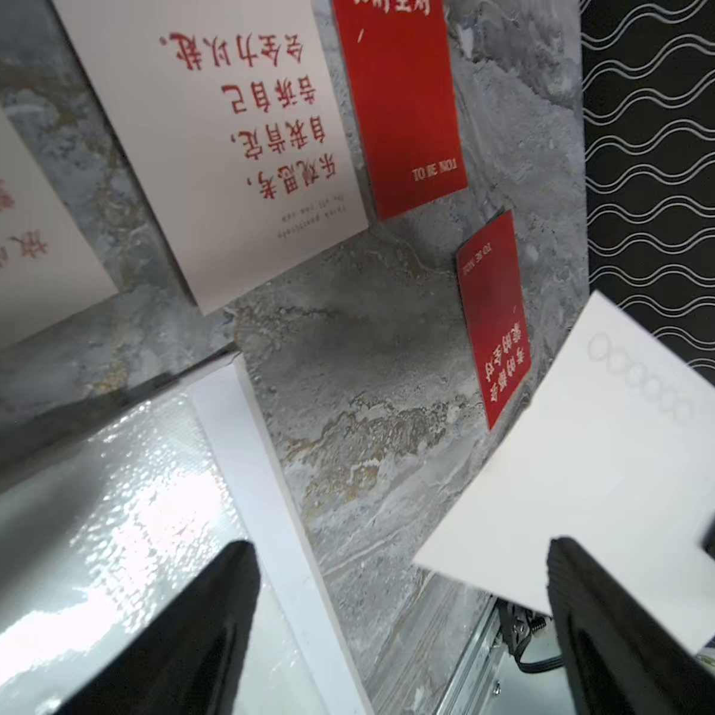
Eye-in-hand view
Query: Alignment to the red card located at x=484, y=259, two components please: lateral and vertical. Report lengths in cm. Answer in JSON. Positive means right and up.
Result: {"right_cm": 5.8, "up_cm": 0.3}
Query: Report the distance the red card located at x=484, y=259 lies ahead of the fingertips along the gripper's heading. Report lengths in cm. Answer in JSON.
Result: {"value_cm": 23.0}
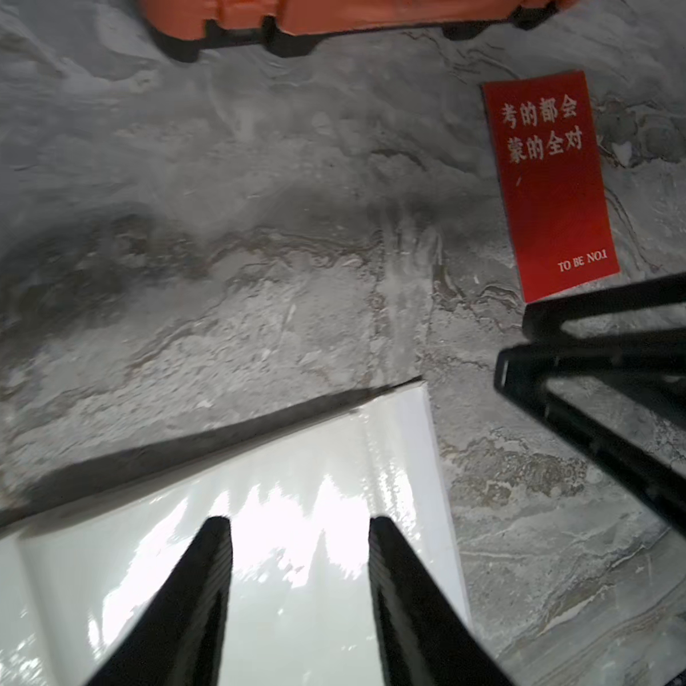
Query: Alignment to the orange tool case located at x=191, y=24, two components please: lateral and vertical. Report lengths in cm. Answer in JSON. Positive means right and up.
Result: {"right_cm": -4.9, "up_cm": 12.2}
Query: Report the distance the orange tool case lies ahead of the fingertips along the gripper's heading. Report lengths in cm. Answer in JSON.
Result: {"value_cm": 14.3}
